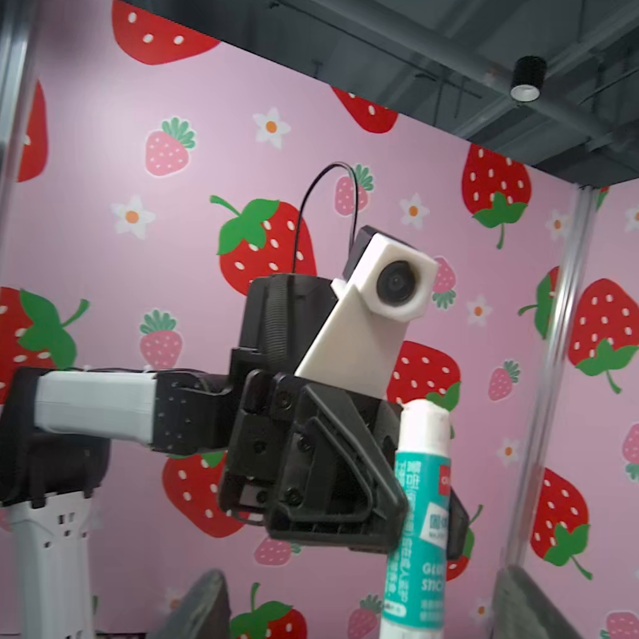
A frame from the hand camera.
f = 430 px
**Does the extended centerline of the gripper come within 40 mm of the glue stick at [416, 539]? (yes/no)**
Yes

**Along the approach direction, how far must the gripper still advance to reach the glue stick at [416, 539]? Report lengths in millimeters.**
35

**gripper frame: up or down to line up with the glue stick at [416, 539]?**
down

